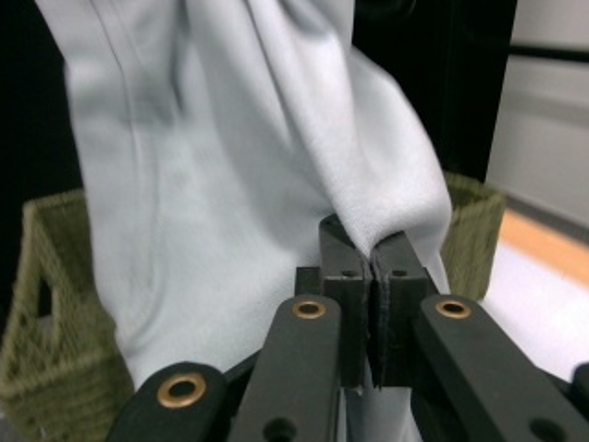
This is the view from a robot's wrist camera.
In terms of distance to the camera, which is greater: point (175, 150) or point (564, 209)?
Point (564, 209)
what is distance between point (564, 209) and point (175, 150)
1.62 m
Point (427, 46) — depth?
1.35 m
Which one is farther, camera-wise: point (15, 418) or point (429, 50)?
Point (429, 50)
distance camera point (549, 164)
1.40 m
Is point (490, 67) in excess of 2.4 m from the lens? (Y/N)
N
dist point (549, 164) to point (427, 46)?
0.62 m
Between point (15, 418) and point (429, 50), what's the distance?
1.46 m
